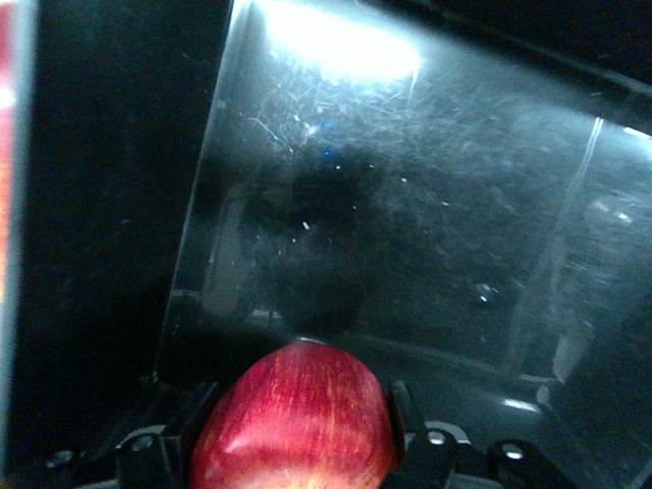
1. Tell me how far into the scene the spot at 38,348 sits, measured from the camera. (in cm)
11.1 centimeters, roughly.
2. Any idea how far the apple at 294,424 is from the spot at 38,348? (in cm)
Somewhere around 7.6 centimeters.
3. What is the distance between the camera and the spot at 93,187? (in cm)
It's about 11.1 centimeters away.
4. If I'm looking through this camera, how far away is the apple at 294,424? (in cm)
The depth is 11.2 centimeters.
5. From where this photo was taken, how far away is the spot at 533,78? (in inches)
Roughly 6.6 inches from the viewpoint.
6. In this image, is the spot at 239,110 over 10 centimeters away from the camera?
yes
